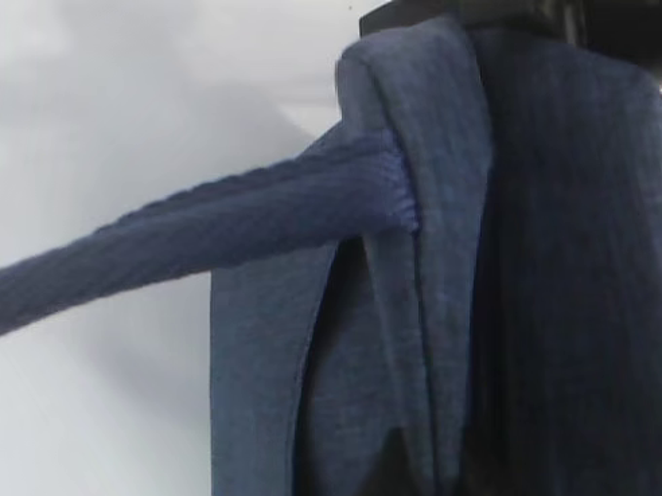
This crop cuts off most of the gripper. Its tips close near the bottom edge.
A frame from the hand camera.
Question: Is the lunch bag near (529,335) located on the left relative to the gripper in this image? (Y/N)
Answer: N

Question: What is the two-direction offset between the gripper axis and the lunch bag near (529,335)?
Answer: right by 1.6 cm and up by 2.5 cm

